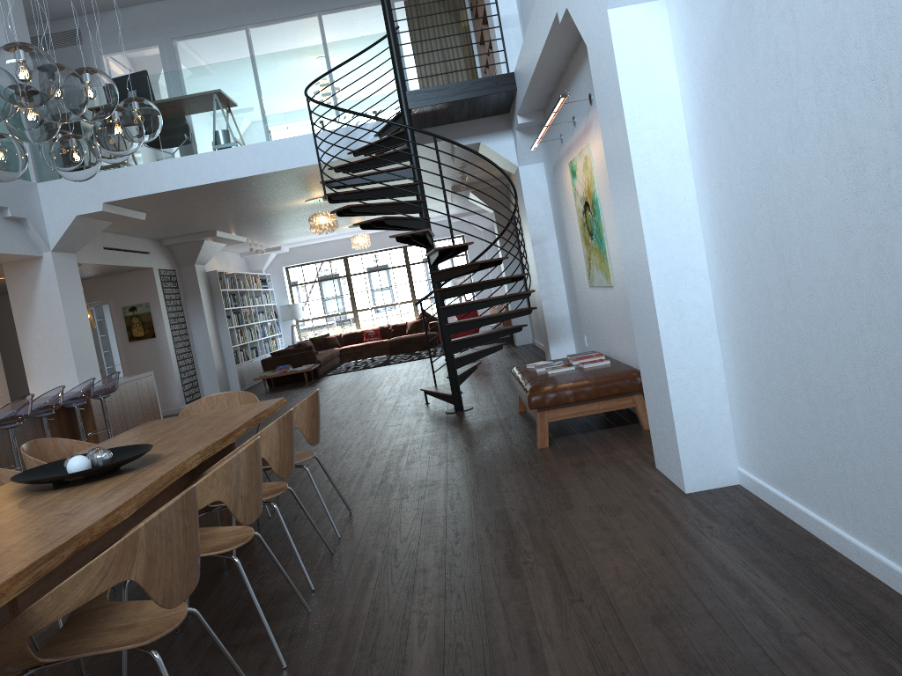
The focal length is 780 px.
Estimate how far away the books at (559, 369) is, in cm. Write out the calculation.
Endpoints: (546, 371), (574, 366)
Actual size ≈ 23.6 cm
Size in pixels = √((574 - 546)² + (371 - 366)²) = 28 px
Distance from the camera = focal length · actual size / size in pixels = 780 · 23.6 / 28 = 657.4 cm
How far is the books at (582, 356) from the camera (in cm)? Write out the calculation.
Endpoints: (567, 358), (600, 352)
Actual size ≈ 30.8 cm
Size in pixels = √((600 - 567)² + (358 - 352)²) = 34 px
Distance from the camera = focal length · actual size / size in pixels = 780 · 30.8 / 34 = 706.6 cm
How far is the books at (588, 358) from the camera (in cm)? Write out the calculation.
Endpoints: (568, 361), (604, 356)
Actual size ≈ 31.6 cm
Size in pixels = √((604 - 568)² + (361 - 356)²) = 36 px
Distance from the camera = focal length · actual size / size in pixels = 780 · 31.6 / 36 = 684.7 cm
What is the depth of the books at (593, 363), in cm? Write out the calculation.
Endpoints: (579, 366), (610, 360)
Actual size ≈ 26.3 cm
Size in pixels = √((610 - 579)² + (366 - 360)²) = 32 px
Distance from the camera = focal length · actual size / size in pixels = 780 · 26.3 / 32 = 641.1 cm
